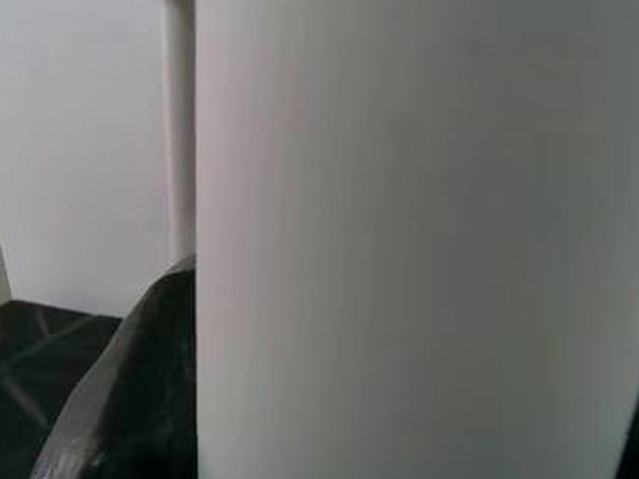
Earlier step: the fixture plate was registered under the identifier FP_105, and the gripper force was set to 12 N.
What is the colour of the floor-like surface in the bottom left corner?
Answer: Black or very dark grey
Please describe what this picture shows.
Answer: A large, plain, pale surface fills most of the close-up view, with a dark curved object at the lower left and a pale background behind it.
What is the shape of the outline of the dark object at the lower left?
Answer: Its upper outline is curved, sloping down towards the left.
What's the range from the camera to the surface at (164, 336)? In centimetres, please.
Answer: 6.9 cm
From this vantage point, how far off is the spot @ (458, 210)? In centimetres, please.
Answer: 5.5 cm
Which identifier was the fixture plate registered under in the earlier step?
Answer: FP_105
